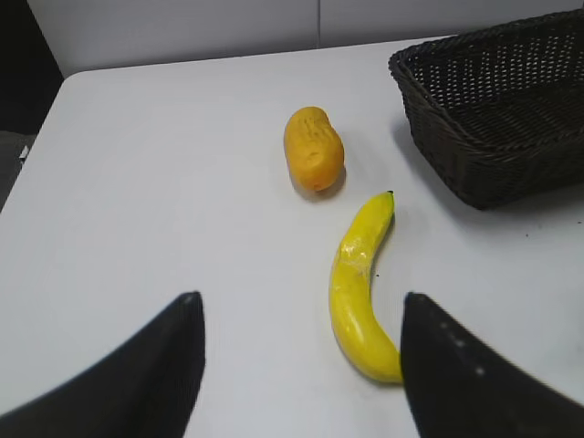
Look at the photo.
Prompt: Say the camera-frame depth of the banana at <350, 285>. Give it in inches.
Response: About 14.6 in from the camera.

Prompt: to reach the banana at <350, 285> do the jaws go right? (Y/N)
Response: Y

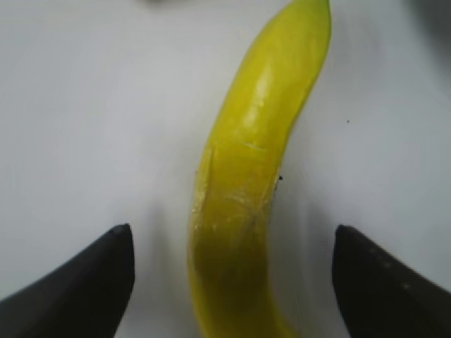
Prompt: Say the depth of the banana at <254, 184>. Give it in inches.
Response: About 5.5 in from the camera.

